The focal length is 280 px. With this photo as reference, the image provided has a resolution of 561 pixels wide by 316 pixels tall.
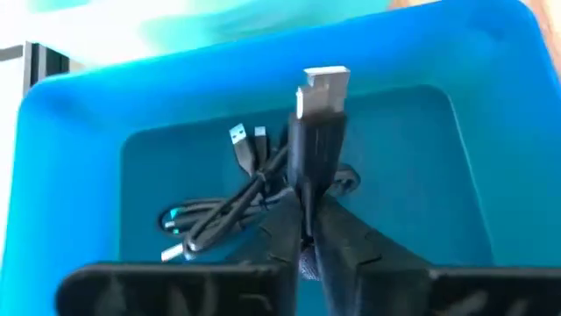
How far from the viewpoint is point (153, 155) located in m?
0.201

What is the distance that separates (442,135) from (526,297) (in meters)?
0.166

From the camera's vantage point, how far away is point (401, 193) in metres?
0.177

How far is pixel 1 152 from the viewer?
0.661 ft

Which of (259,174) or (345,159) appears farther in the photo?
(345,159)

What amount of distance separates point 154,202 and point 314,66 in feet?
0.452

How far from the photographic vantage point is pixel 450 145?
17.9 cm

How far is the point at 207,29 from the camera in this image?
18.4 cm

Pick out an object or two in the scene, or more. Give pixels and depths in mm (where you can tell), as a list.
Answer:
- black USB cable (313, 150)
- blue plastic bin (71, 158): 171 mm

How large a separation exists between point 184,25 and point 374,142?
0.143 m

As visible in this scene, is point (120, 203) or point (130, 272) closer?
point (130, 272)

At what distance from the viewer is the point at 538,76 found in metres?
0.121

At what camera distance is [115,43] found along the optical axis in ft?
0.614

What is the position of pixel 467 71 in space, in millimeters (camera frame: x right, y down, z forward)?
(107, -51, 163)

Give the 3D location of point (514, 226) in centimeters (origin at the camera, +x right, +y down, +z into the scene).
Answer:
(12.0, 3.4, 14.6)

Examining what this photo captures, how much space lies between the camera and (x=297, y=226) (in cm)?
7.6

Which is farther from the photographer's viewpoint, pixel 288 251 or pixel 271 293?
pixel 288 251

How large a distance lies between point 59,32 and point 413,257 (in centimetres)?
22.4
